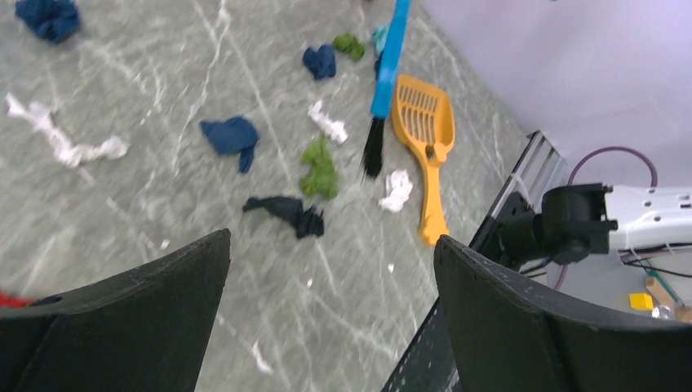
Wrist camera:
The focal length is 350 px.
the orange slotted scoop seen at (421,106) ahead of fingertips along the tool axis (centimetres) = 36.1
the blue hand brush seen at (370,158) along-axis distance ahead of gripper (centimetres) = 24.4
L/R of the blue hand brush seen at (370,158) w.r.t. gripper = right
